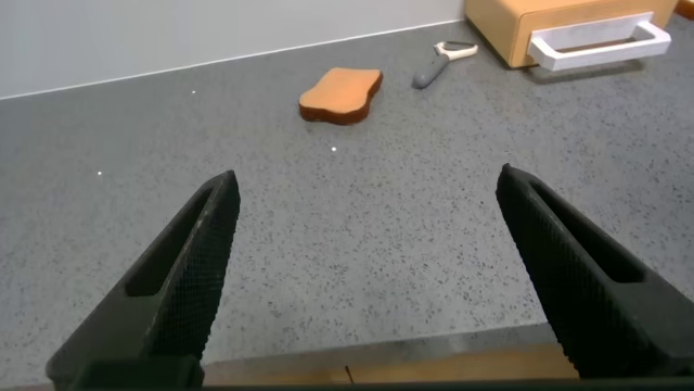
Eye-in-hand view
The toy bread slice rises 2 cm from the work surface.
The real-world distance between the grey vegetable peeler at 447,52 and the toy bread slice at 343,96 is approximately 19 cm.
